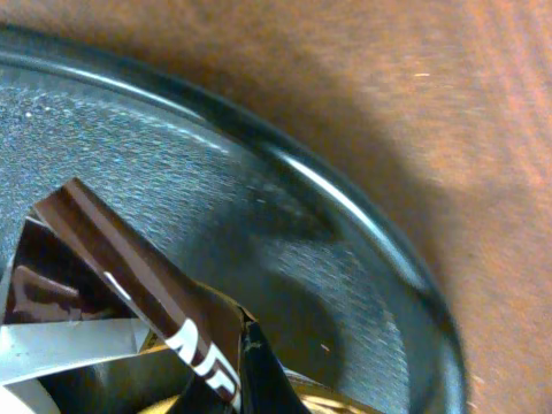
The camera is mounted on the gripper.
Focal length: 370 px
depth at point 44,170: 10.4 cm
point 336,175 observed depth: 11.2 cm
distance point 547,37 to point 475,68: 2.3 cm
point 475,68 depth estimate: 12.1 cm
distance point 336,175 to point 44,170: 8.6 cm
